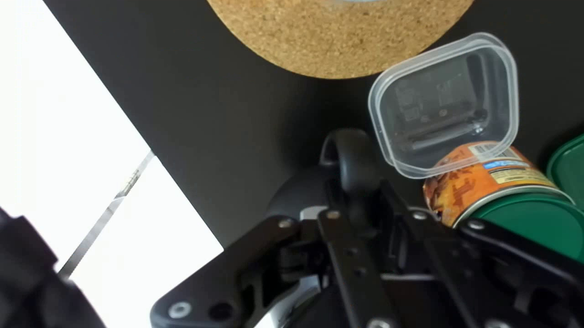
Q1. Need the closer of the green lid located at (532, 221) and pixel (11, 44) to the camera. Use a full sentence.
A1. Between the green lid located at (532, 221) and pixel (11, 44), the lens is nearest to the green lid located at (532, 221).

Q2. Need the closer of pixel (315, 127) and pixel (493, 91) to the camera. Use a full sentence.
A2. Between pixel (315, 127) and pixel (493, 91), the lens is nearest to pixel (493, 91).

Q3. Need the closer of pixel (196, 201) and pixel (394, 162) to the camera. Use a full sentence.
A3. Between pixel (196, 201) and pixel (394, 162), the lens is nearest to pixel (394, 162).

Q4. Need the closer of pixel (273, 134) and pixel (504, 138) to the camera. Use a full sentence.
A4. Between pixel (273, 134) and pixel (504, 138), the lens is nearest to pixel (504, 138).

